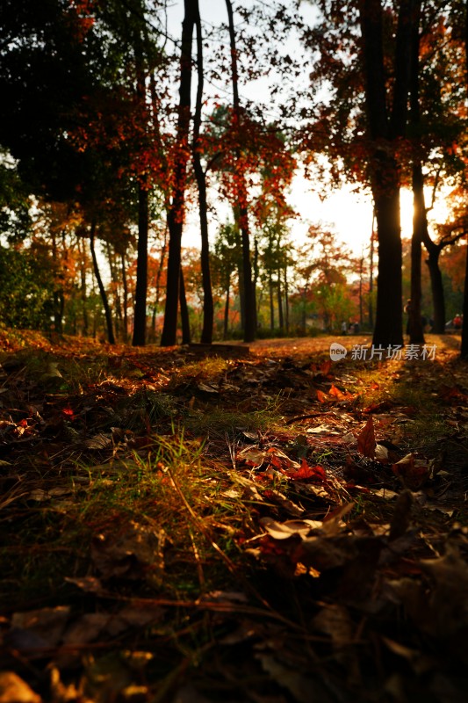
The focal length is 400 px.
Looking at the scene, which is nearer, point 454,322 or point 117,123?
point 117,123

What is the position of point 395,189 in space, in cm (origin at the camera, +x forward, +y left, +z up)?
(844, -342, 343)

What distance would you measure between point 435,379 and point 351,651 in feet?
16.0

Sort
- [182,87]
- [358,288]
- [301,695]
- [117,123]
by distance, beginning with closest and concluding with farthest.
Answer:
1. [301,695]
2. [117,123]
3. [182,87]
4. [358,288]

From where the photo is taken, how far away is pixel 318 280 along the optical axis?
38.3 meters

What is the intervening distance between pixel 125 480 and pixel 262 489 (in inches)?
19.3

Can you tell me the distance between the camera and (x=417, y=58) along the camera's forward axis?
11.9 metres

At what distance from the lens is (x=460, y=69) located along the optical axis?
41.1ft

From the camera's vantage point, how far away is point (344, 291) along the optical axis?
43.3m

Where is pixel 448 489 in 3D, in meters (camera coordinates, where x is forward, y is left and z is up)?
(1.67, -0.90, -0.58)

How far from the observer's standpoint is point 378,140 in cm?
707

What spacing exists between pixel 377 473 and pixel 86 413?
1.67 meters

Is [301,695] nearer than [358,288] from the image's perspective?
Yes

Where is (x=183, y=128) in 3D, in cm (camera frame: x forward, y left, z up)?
(759, 97, 424)

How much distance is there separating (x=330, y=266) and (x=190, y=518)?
1514 inches

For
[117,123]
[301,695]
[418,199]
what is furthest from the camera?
[418,199]

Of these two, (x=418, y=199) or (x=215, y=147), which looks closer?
(x=215, y=147)

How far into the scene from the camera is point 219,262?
27031 mm

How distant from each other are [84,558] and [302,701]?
609 millimetres

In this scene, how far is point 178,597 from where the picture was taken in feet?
2.89

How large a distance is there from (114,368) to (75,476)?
2.80 meters

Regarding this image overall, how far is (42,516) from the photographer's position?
1164 mm

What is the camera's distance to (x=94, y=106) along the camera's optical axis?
7.52m
